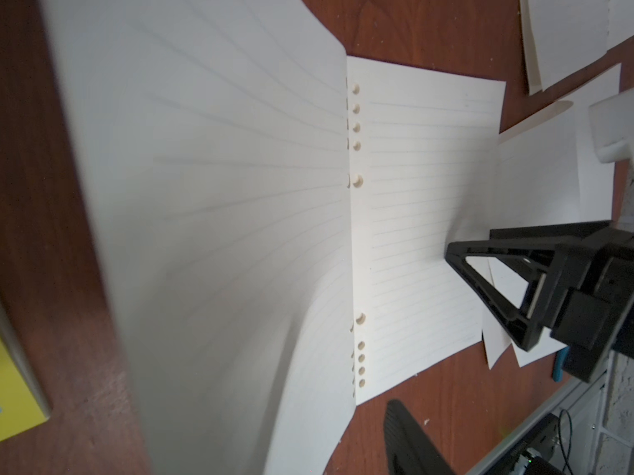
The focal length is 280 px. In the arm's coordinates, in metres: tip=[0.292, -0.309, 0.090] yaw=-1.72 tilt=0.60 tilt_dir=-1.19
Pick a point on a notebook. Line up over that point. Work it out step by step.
Notebook: at (573, 24)
Where the gripper would land: (255, 322)
Offset right in the picture ≈ 0.307 m
Offset up in the picture ≈ 0.210 m
Picture right, in the arm's axes = (cos(yaw), sin(yaw)) = (cos(-1.72), sin(-1.72)) = (-0.149, -0.989)
Picture up, in the arm's axes = (-sin(yaw), cos(yaw)) = (0.989, -0.149)
Move = offset right * picture right + offset up * picture up = 0.307 * (-0.149, -0.989) + 0.210 * (0.989, -0.149) = (0.162, -0.335) m
Goal = tip + move = (0.292, -0.309) + (0.162, -0.335) = (0.454, -0.644) m
Length of the move = sqrt(0.162^2 + (-0.335)^2) = 0.372 m
Lined up before moving (within 0.02 m)? 0.372 >= 0.02, so no
